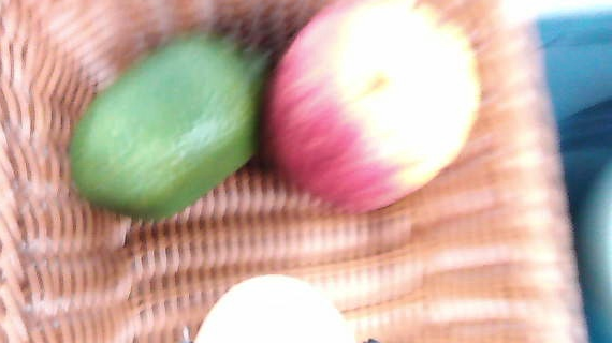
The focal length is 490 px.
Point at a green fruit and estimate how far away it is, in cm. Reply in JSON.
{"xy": [172, 128], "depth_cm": 16.8}
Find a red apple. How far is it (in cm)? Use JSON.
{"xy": [374, 92], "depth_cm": 16.0}
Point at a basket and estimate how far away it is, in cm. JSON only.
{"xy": [455, 274], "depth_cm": 20.3}
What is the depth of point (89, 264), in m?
0.20
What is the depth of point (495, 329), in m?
0.19
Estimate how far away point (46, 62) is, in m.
0.19
